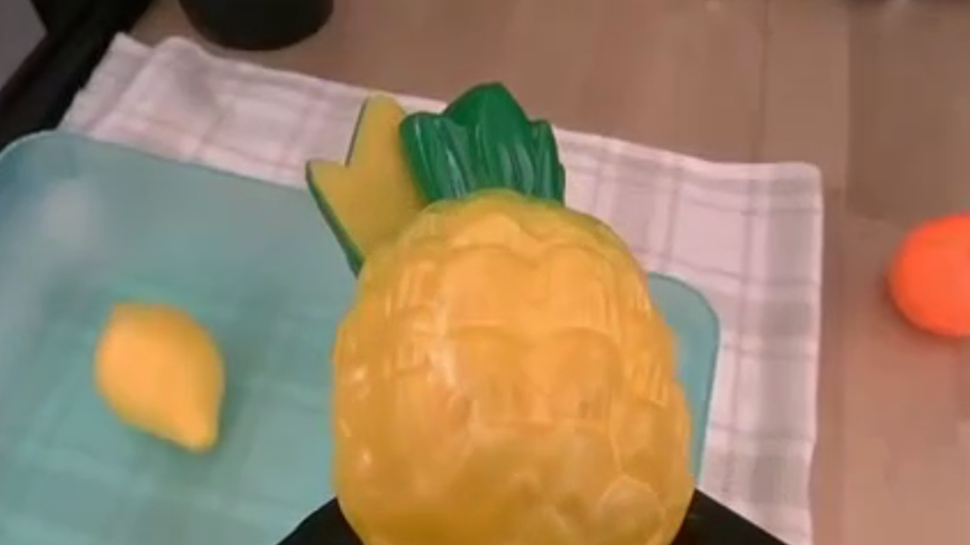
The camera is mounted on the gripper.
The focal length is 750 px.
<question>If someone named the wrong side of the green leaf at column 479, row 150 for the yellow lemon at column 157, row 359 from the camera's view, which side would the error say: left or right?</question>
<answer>right</answer>
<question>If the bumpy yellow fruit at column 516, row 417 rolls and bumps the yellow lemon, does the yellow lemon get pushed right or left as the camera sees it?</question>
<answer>left</answer>
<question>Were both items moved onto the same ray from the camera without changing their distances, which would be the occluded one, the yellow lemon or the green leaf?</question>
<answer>the yellow lemon</answer>
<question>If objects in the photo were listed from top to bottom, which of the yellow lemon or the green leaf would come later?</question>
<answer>the yellow lemon</answer>
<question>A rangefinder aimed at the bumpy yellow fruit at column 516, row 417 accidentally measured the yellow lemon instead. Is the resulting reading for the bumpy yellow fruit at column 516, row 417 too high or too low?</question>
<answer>too high</answer>
